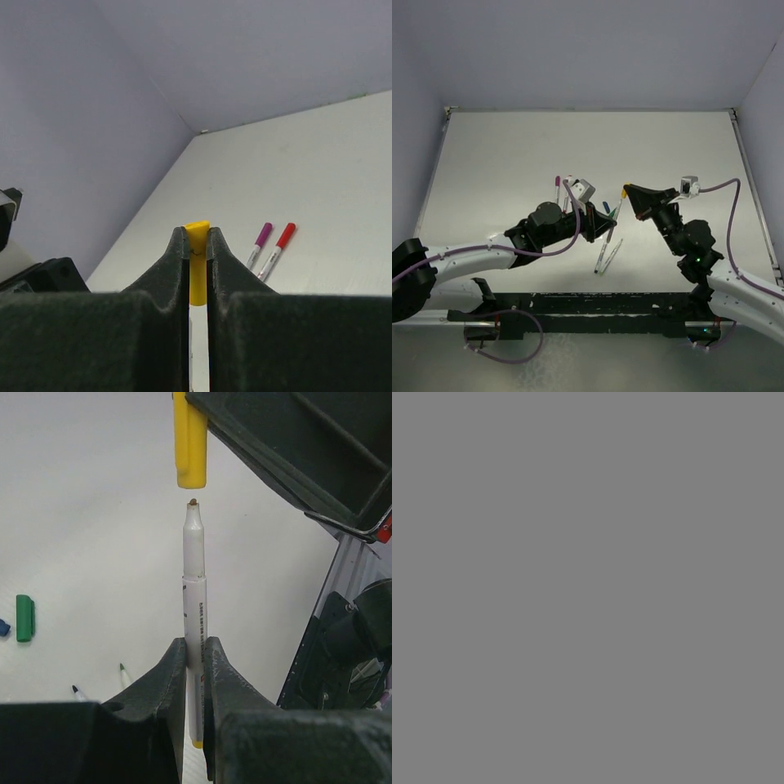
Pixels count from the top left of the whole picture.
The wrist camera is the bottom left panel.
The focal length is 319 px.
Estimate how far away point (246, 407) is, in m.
0.105
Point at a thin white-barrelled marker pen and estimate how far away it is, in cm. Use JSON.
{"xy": [194, 596], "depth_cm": 12.6}
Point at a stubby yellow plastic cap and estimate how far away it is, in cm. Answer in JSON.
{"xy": [190, 441], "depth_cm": 10.9}
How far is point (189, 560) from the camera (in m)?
0.121
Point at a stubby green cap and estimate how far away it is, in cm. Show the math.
Pixel: (24, 617)
Edges: (26, 595), (26, 642)
Apparent size = 642 - 595 = 47 px
Actual size ≈ 4.2 cm
Distance = focal length × actual size / apparent size = 319 × 4.2 / 47 = 28.5 cm
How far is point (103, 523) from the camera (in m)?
0.369
